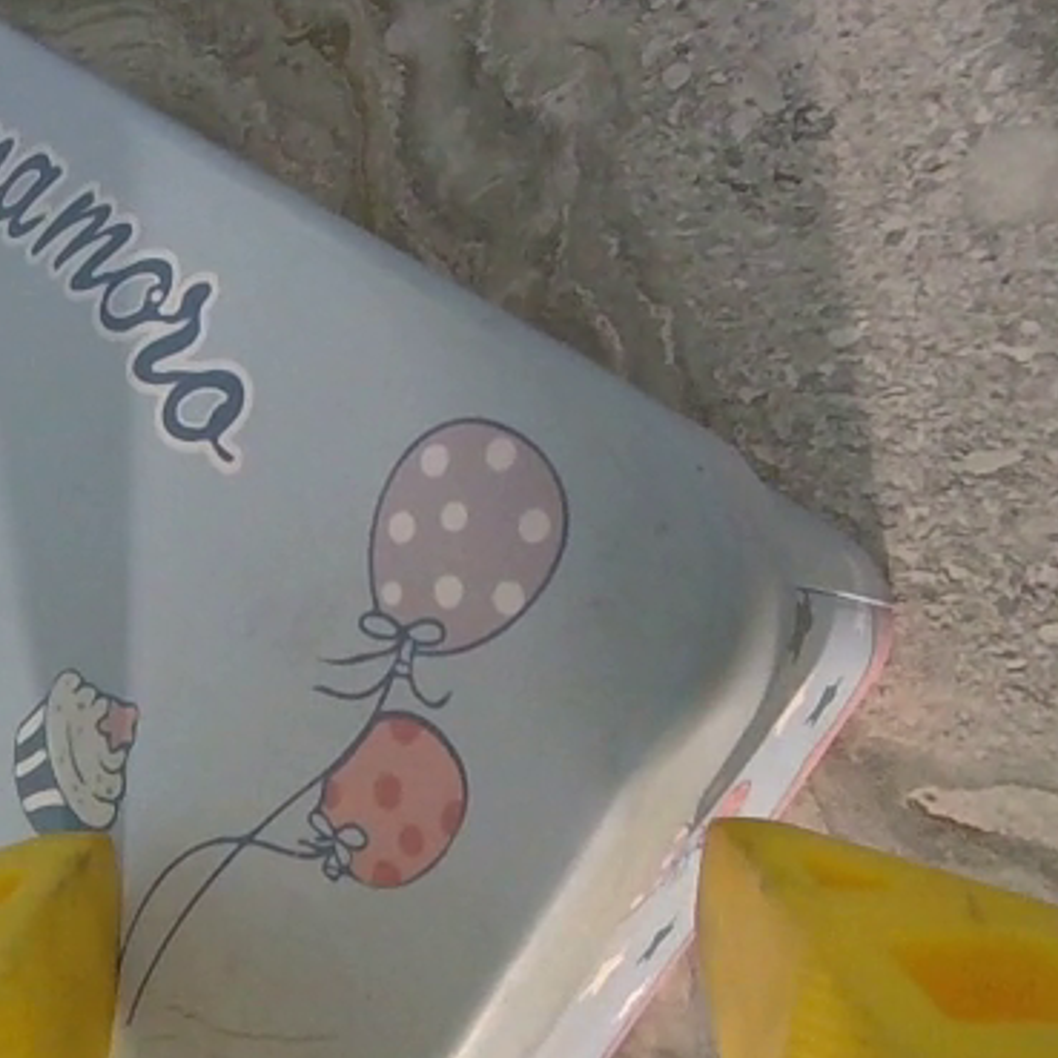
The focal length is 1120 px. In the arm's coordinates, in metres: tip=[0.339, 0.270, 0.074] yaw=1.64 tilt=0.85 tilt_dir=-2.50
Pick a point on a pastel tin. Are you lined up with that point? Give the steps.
Pastel tin: at (58, 485)
Spot straight below the gripper: (419, 880)
Gap right in the picture: about -0.032 m
Gap up in the picture: about 0.034 m
Picture right, in the arm's axes = (cos(yaw), sin(yaw)) = (cos(1.64), sin(1.64)) = (-0.069, 0.998)
Picture up, in the arm's axes = (-sin(yaw), cos(yaw)) = (-0.998, -0.069)
Move = gap right * picture right + gap up * picture up = -0.032 * (-0.069, 0.998) + 0.034 * (-0.998, -0.069) = (-0.032, -0.034) m
Goal = tip + move = (0.339, 0.270) + (-0.032, -0.034) = (0.307, 0.236) m
Distance to move = sqrt((-0.032)^2 + (-0.034)^2) = 0.047 m
Lined up (within 0.02 m)? 0.047 >= 0.02, so no
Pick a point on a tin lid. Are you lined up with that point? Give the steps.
Tin lid: at (202, 629)
Spot straight below the gripper: (419, 880)
Gap right in the picture: about -0.015 m
Gap up in the picture: about 0.020 m
Picture right, in the arm's axes = (cos(yaw), sin(yaw)) = (cos(1.64), sin(1.64)) = (-0.069, 0.998)
Picture up, in the arm's axes = (-sin(yaw), cos(yaw)) = (-0.998, -0.069)
Move = gap right * picture right + gap up * picture up = -0.015 * (-0.069, 0.998) + 0.020 * (-0.998, -0.069) = (-0.019, -0.016) m
Goal = tip + move = (0.339, 0.270) + (-0.019, -0.016) = (0.320, 0.254) m
Distance to move = sqrt((-0.019)^2 + (-0.016)^2) = 0.025 m
Lined up (within 0.02 m)? 0.025 >= 0.02, so no
